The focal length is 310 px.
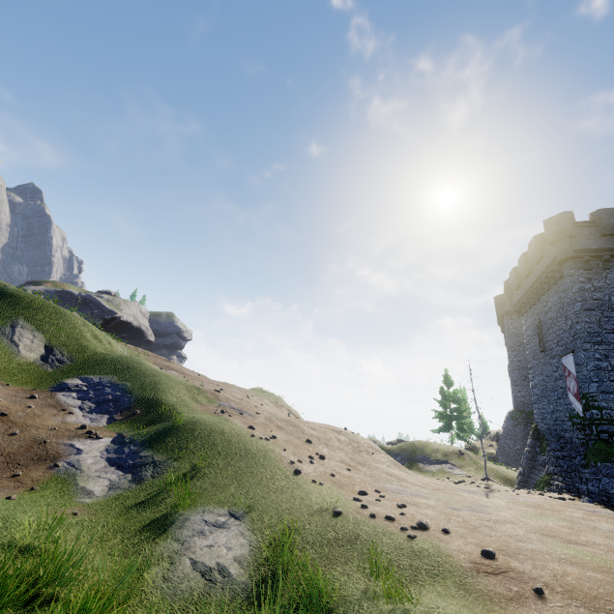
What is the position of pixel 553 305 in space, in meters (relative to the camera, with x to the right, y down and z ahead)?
(17.80, -0.13, 22.40)

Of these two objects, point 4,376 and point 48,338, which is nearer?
point 4,376

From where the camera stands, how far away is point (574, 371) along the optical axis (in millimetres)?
19354

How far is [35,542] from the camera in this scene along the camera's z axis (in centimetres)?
565

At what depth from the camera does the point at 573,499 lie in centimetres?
1624

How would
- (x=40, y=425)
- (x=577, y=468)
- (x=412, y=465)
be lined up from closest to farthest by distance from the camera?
1. (x=40, y=425)
2. (x=577, y=468)
3. (x=412, y=465)

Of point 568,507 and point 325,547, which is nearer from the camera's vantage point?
point 325,547

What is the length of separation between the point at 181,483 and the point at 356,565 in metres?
5.53

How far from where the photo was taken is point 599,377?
58.3 ft

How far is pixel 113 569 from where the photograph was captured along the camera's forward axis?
5.40 metres

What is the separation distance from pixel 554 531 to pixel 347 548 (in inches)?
271

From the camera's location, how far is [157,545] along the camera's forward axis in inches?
261

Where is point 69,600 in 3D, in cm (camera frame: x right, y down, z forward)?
(-344, 426, 447)

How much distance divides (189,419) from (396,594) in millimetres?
10521

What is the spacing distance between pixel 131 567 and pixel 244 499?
339 cm

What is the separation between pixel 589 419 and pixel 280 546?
67.2ft

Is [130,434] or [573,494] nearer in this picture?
[130,434]

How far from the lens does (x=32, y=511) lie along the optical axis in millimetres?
6854

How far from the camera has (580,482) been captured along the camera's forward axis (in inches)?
699

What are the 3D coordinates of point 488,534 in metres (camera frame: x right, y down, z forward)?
(4.64, 5.81, 7.92)

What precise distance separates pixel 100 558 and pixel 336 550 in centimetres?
465

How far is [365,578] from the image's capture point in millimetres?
6004

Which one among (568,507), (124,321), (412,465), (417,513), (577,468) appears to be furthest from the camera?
(124,321)
